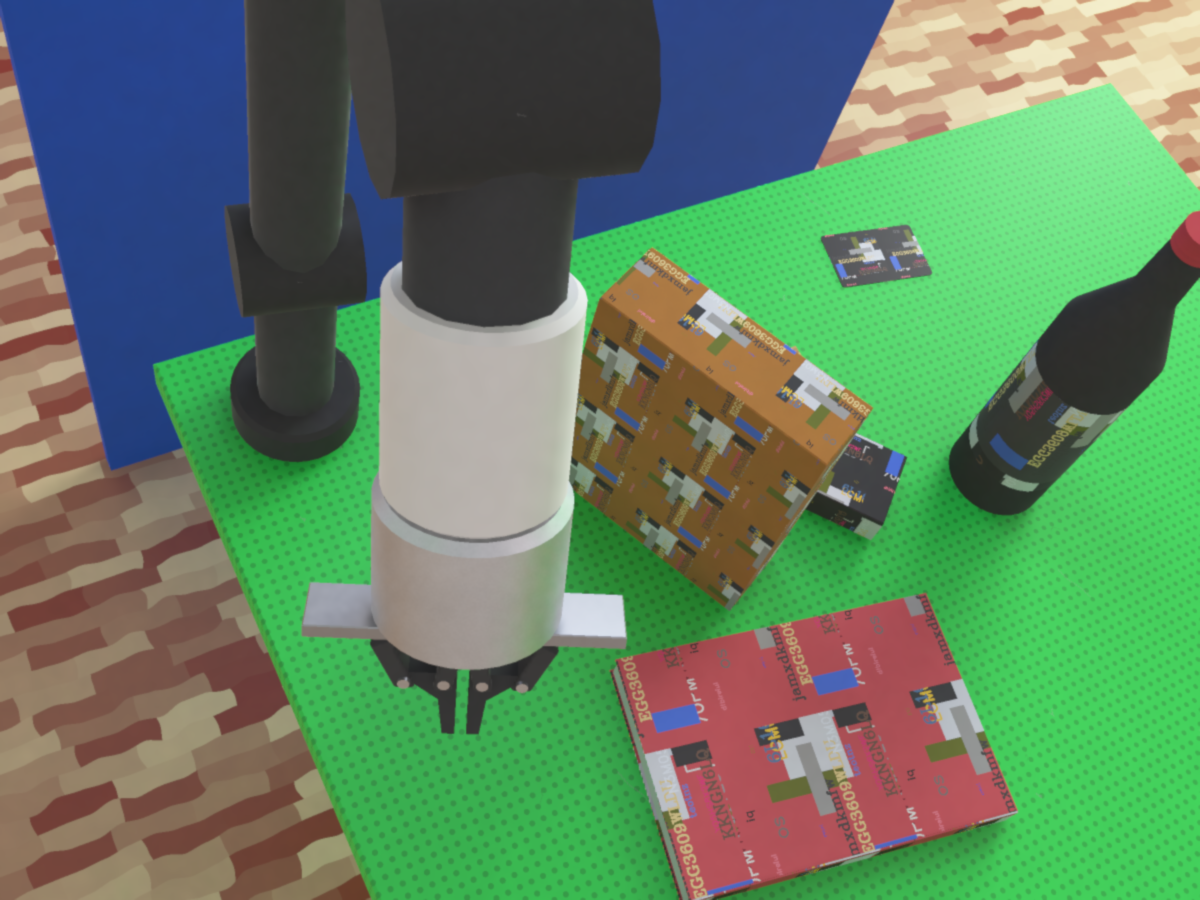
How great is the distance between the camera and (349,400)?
0.97 m

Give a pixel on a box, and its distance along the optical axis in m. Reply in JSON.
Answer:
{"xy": [701, 427], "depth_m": 0.858}

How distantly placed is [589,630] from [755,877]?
0.43 meters

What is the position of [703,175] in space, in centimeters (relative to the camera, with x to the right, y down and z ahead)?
(12.8, -34.0, 172.8)

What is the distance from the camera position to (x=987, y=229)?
121.7 cm

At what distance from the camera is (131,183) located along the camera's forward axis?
1270 millimetres

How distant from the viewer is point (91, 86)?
1.15m

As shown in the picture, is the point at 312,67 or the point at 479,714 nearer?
the point at 479,714

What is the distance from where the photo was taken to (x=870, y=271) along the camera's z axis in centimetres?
116.7

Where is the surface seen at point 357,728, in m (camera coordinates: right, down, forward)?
(-0.155, 0.179, 0.896)

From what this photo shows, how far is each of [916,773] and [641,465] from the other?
0.901 feet

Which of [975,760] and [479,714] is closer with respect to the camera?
[479,714]

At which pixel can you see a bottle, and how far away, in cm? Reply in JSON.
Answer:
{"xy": [1075, 381], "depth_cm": 92.5}

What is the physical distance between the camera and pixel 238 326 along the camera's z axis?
153.7cm

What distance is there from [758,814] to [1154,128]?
1.80 m

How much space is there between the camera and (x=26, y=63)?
3.616 ft

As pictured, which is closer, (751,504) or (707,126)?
(751,504)

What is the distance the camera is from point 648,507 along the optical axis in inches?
37.83

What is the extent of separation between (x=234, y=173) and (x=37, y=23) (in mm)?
272
